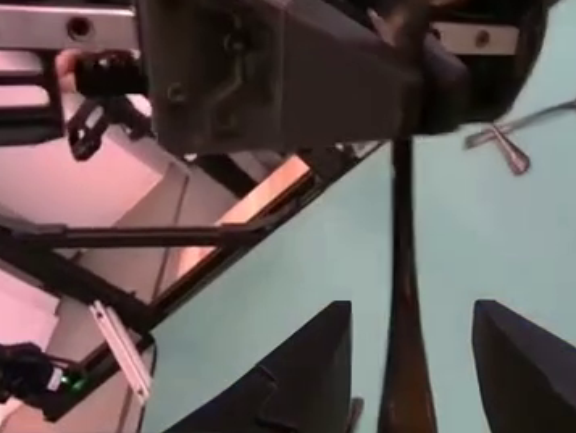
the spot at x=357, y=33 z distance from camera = 9.8 cm
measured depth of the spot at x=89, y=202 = 371.0 cm
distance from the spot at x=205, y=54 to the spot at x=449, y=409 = 31.6 cm
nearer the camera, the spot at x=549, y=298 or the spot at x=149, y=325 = The spot at x=549, y=298
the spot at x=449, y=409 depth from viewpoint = 35.6 cm
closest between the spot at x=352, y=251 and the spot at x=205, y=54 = The spot at x=205, y=54
